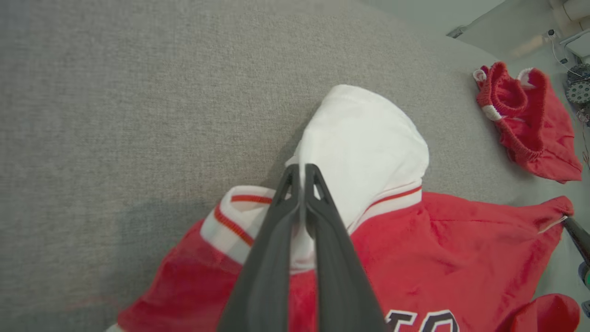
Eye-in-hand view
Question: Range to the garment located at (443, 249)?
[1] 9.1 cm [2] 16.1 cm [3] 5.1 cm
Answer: [2] 16.1 cm

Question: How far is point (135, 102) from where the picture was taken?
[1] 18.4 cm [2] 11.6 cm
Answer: [2] 11.6 cm

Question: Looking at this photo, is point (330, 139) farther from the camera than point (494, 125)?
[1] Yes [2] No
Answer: [2] No

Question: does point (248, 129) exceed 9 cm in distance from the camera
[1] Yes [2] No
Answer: [1] Yes

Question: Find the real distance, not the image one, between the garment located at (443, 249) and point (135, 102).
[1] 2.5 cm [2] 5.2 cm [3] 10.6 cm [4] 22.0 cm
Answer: [4] 22.0 cm

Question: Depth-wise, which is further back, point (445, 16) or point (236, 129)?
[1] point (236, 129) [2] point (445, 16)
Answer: [2] point (445, 16)

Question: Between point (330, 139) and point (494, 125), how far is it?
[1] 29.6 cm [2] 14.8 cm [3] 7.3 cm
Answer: [1] 29.6 cm

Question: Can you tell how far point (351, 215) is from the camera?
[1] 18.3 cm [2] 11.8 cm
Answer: [2] 11.8 cm

